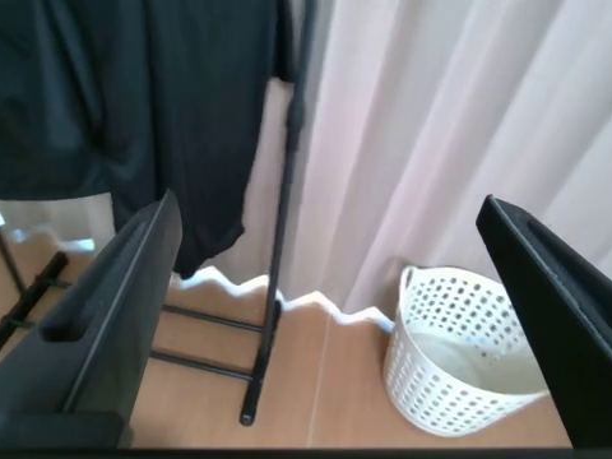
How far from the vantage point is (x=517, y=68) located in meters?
0.71

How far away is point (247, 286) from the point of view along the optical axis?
1388mm

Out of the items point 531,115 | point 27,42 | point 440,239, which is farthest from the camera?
point 440,239

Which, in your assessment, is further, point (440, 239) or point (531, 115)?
point (440, 239)

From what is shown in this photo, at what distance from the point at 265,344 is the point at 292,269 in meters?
0.24

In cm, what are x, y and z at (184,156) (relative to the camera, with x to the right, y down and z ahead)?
(-20.9, -12.5, 69.7)

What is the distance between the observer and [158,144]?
673 millimetres

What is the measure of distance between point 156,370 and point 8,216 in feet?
2.47

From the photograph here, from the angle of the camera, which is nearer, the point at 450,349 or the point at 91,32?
the point at 91,32

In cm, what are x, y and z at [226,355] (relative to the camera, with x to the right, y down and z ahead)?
(-23.5, 37.1, 119.7)

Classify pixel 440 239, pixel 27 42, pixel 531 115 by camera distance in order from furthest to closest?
pixel 440 239 > pixel 531 115 > pixel 27 42

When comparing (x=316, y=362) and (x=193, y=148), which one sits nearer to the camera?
(x=193, y=148)

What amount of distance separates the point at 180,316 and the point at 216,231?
0.51m

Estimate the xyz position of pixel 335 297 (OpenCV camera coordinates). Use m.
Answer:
(0.099, 0.227, 1.356)

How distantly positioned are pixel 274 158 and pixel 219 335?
0.57 metres

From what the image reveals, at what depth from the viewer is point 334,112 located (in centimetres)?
85.9

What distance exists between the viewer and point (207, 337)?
4.017 ft

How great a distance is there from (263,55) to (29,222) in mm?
1136

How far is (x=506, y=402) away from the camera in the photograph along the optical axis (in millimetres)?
895

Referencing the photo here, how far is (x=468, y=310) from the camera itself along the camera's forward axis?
1289mm

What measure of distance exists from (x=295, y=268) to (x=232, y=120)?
63.4 centimetres

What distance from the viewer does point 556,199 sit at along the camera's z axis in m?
0.90

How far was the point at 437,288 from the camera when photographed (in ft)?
4.04
